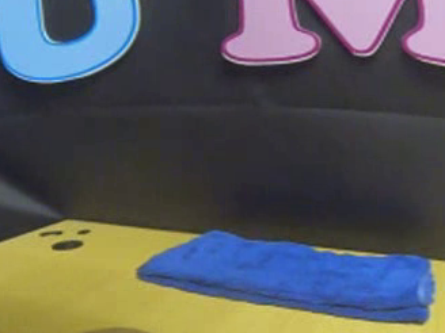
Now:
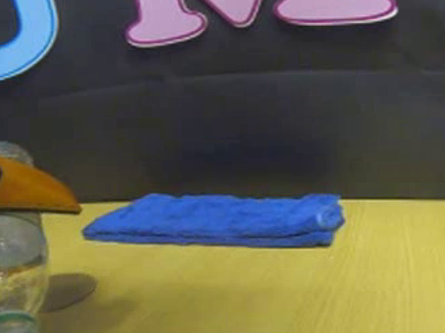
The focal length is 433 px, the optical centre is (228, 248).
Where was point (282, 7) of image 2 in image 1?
[412, 40]
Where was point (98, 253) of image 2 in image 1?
[161, 305]
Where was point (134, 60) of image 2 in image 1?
[225, 77]
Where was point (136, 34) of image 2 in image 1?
[234, 48]
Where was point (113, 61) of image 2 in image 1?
[199, 76]
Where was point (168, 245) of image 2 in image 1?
[245, 300]
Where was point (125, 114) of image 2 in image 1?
[204, 137]
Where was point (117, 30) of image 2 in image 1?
[211, 40]
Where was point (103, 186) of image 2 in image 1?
[165, 213]
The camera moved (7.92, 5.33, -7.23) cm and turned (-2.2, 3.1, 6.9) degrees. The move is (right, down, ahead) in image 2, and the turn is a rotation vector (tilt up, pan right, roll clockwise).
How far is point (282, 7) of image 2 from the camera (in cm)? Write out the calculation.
Match in image 1: (412, 40)
Lens distortion: too large to triangulate
Depth by eye ≈ 50.1 cm
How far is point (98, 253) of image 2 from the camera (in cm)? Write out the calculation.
Match in image 1: (161, 305)
Lens distortion: too large to triangulate
Depth by eye ≈ 57.9 cm
